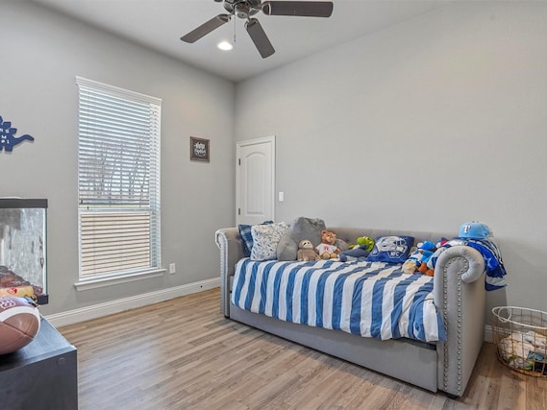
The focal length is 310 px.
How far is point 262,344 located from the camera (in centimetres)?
253

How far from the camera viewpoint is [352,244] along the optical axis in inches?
128

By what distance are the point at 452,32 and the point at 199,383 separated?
3456mm

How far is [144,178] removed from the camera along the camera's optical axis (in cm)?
361

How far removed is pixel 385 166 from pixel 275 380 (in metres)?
2.23

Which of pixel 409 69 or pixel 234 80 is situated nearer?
pixel 409 69

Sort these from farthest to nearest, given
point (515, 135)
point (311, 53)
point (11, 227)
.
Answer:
point (311, 53), point (515, 135), point (11, 227)

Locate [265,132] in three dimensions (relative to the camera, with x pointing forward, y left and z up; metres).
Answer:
(4.25, 0.10, 0.99)

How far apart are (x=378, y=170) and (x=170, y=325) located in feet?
8.33

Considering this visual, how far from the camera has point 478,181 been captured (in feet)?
8.58

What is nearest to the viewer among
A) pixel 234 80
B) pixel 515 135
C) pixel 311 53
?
pixel 515 135

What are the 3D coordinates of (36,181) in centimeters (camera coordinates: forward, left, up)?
(282, 209, 20)

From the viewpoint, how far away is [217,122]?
4.37m

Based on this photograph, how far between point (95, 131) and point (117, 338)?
2.01 meters

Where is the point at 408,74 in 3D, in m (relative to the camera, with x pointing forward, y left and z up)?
(3.02, -1.32, 1.28)

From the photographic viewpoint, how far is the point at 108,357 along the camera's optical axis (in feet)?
7.55

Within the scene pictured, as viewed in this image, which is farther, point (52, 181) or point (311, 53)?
point (311, 53)

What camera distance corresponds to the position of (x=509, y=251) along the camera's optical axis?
2.47m

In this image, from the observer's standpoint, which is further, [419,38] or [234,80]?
[234,80]

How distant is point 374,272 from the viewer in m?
2.40

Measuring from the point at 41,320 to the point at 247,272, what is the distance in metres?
1.74

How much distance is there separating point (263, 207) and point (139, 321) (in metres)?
2.00

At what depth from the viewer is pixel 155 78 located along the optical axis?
3.67 metres
